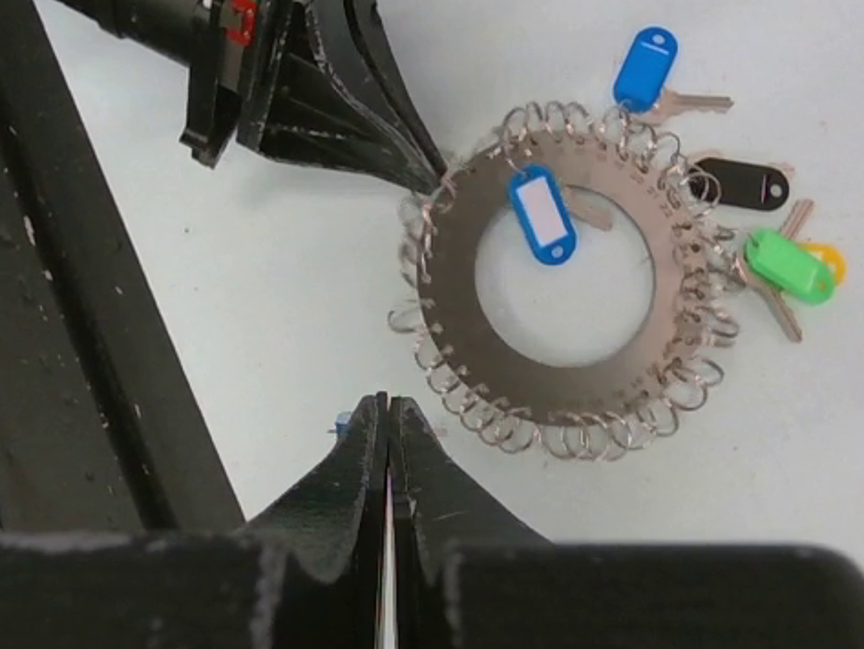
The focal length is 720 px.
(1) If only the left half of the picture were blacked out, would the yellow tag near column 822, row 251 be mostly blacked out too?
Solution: No.
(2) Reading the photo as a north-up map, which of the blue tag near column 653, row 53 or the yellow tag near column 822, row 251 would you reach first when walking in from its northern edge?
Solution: The blue tag.
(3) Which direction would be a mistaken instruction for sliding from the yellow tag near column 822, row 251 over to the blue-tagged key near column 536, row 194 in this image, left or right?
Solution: Right.
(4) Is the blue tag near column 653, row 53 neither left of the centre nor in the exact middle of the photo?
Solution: Yes.
